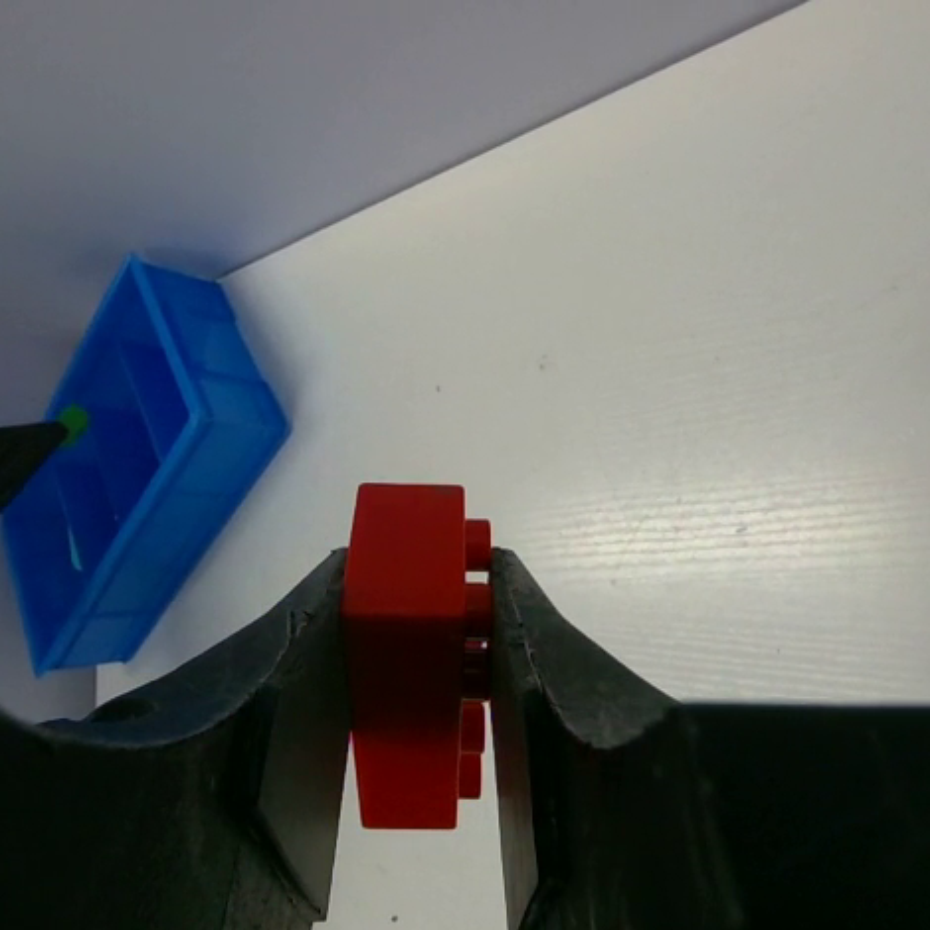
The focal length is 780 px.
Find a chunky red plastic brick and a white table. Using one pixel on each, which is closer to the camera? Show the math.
Chunky red plastic brick: at (406, 683), depth: about 12.9 cm
White table: at (752, 357), depth: about 36.4 cm
Depths: 12.9 < 36.4
Answer: chunky red plastic brick
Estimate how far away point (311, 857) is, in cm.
9.5
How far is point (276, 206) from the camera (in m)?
0.566
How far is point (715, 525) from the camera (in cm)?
37.0
